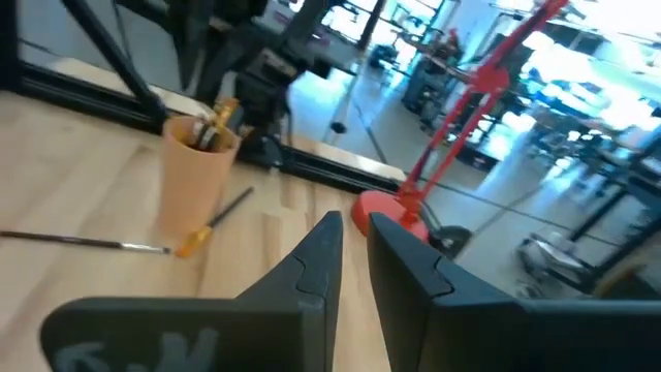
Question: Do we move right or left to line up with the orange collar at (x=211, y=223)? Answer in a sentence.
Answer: With respect to the fingers, the orange collar at (x=211, y=223) is located on the left.

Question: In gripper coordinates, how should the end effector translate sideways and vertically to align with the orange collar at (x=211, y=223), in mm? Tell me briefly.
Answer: Shift 165 millimetres left and 143 millimetres down.

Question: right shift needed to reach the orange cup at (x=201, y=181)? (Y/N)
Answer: N

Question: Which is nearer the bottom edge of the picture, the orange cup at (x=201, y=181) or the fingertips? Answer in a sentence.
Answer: The fingertips are closer to the bottom edge than the orange cup at (x=201, y=181).

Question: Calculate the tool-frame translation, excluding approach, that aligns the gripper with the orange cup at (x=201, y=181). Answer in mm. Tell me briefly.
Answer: Go 148 millimetres left and 65 millimetres down.

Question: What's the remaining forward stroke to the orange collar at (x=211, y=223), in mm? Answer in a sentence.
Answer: The approach-axis offset between the TCP and the orange collar at (x=211, y=223) is 299 millimetres.

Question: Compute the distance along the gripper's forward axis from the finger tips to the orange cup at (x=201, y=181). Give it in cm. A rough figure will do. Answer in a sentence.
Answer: The axial distance from the jaws to the orange cup at (x=201, y=181) is 25 centimetres.

